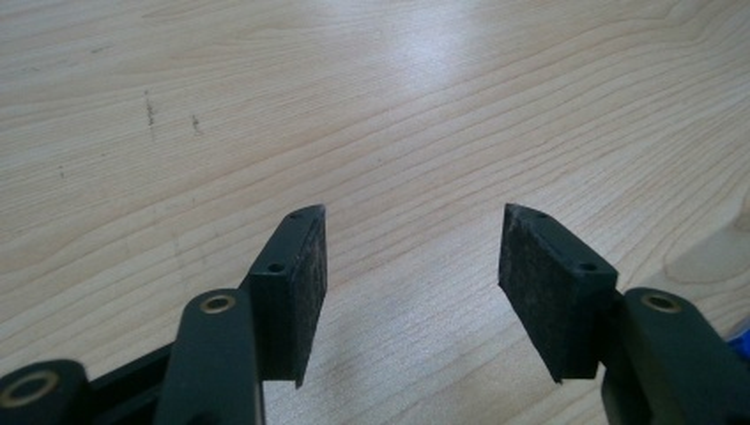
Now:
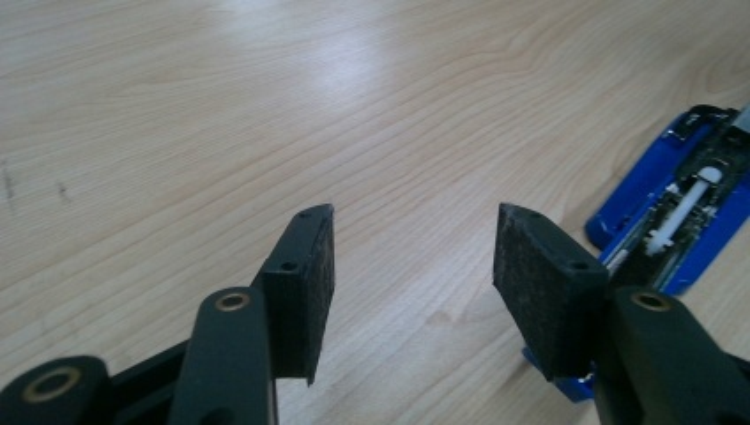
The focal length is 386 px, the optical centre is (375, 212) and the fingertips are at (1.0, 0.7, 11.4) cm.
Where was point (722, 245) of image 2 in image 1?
out of view
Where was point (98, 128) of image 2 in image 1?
[228, 67]
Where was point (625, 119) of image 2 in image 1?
out of view
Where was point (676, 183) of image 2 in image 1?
out of view
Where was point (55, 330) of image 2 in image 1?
[187, 252]
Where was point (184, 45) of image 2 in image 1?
out of view
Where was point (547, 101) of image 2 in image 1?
[719, 77]
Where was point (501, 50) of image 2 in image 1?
[658, 17]
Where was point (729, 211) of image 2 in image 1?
out of view
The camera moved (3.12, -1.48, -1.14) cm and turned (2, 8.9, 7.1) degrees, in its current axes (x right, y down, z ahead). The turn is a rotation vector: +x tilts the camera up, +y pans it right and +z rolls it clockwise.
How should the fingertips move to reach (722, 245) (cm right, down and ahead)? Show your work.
In image 1: out of view, so can't triangulate
Depth by eye ~ 17.8 cm
Right of the camera ~ 16.2 cm
Down from the camera ~ 1.5 cm
Offset = (right, down, depth) - fingertips = (16.2, 1.5, 17.8) - (1.0, 0.7, 11.4) = (15.2, 0.8, 6.4) cm
Between the fingers? no
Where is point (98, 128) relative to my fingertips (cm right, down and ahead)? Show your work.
In image 1: (228, 67)
Lens distortion: small
Without the rotation = (228, 67) rotated by (-2, -8.9, -7.1) degrees = (139, 96)
Disparity in x = 139 - 98 = 41 px
Pixels from centre = 139 - 375 = -236 px
Depth = (focal length * move right - pixels from centre * move ahead) / disparity = (386 * 3.12 - (-236) * (-1.14)) / 41 = (1204.32 - 269.04) / 41 = 935.28 / 41 = 22.8 cm
Right of the camera ~ -16.6 cm
Down from the camera ~ -5.0 cm
Offset = (right, down, depth) - fingertips = (-16.6, -5.0, 22.8) - (1.0, 0.7, 11.4) = (-17.6, -5.7, 11.4) cm
Between the fingers? no
